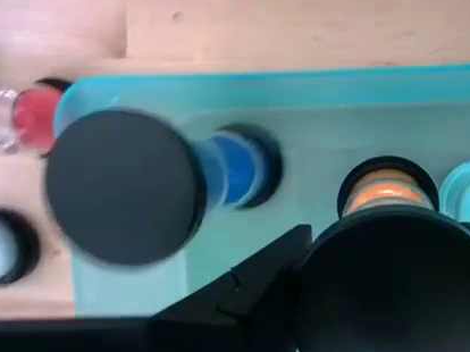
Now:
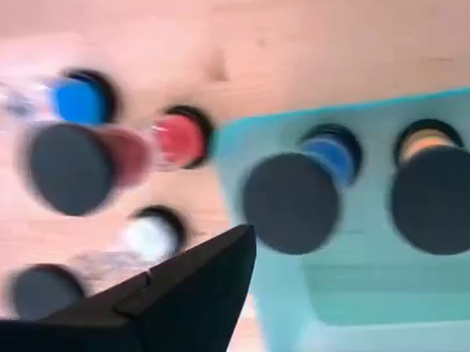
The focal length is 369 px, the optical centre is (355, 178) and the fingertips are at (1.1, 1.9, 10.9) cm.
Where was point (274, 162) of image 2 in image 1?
[102, 114]
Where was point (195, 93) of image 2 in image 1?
[83, 68]
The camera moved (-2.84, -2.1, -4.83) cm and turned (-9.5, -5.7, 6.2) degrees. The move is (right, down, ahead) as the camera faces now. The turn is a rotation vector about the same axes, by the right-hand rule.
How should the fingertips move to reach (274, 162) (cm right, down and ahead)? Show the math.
Match in image 1: (102, 114)
Lens distortion: small
Without the rotation = (102, 114) rotated by (9.5, 5.7, -6.2) degrees = (136, 80)
Parallax in x = 136 − 274 = -138 px
Pixels from centre = 136 − 355 = -219 px
Depth = (focal length × move right − pixels from centre × move ahead) ÷ parallax = (369 × (-2.84) − (-219) × (-4.83)) ÷ (-138) = (-1047.96 − 1057.77) ÷ (-138) = -2105.73 ÷ (-138) = 15.3 cm
Right of the camera = (x − centre x) × depth ÷ focal length = (274 − 355) × 15.3 ÷ 369 = -3.4 cm
Down from the camera = (y − centre y) × depth ÷ focal length = (162 − 178) × 15.3 ÷ 369 = -0.7 cm
From the fingertips = (right, down, depth) − fingertips = (-3.4, -0.7, 15.3) − (1.1, 1.9, 10.9) = (-4.5, -2.6, 4.4) cm
Is that point where the fingertips would close? no
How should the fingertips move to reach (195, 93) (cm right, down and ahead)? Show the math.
Match in image 1: (83, 68)
Lens distortion: small
Without the rotation = (83, 68) rotated by (9.5, 5.7, -6.2) degrees = (110, 36)
Parallax in x = 110 − 195 = -85 px
Pixels from centre = 110 − 355 = -245 px
Depth = (focal length × move right − pixels from centre × move ahead) ÷ parallax = (369 × (-2.84) − (-245) × (-4.83)) ÷ (-85) = (-1047.96 − 1183.35) ÷ (-85) = -2231.31 ÷ (-85) = 26.3 cm
Right of the camera = (x − centre x) × depth ÷ focal length = (195 − 355) × 26.3 ÷ 369 = -11.4 cm
Down from the camera = (y − centre y) × depth ÷ focal length = (93 − 178) × 26.3 ÷ 369 = -6.1 cm
From the fingertips = (right, down, depth) − fingertips = (-11.4, -6.1, 26.3) − (1.1, 1.9, 10.9) = (-12.5, -8.0, 15.4) cm
Is that point where the fingertips would close? no
